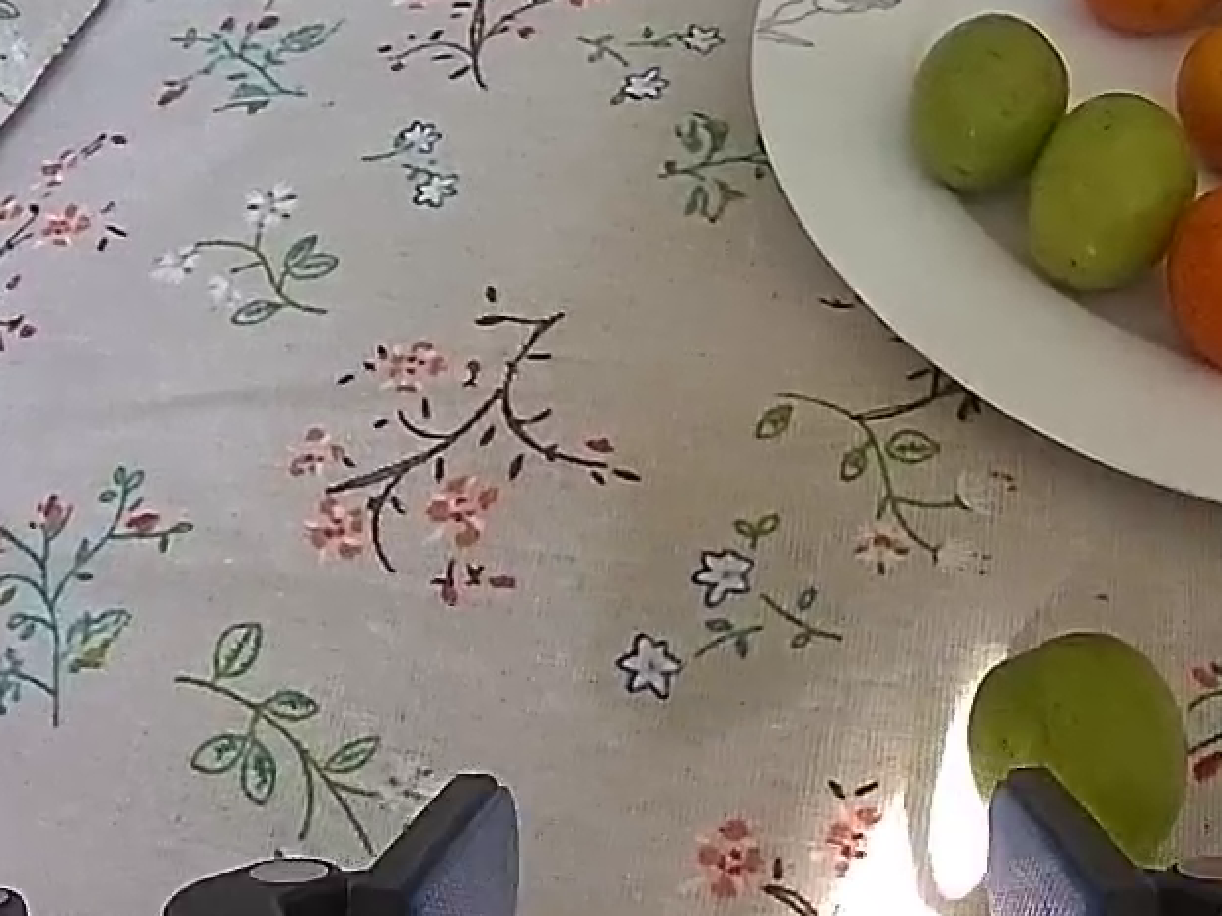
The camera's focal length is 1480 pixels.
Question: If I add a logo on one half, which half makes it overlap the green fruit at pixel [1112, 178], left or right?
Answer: right

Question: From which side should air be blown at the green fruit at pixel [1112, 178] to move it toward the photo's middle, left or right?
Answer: right

